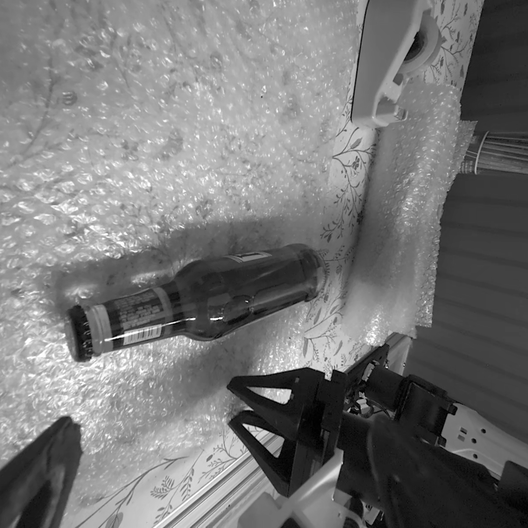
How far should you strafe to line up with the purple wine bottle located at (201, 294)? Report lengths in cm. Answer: 1.3 left
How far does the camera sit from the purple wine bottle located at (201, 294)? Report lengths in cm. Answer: 18.8
